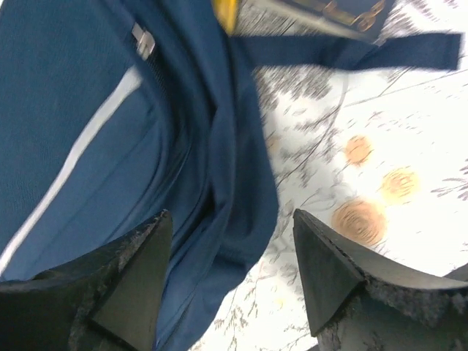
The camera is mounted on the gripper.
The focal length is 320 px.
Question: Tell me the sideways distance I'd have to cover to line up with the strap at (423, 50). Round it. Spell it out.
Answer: Right thirteen centimetres.

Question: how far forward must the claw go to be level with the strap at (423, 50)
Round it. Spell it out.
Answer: Twelve centimetres.

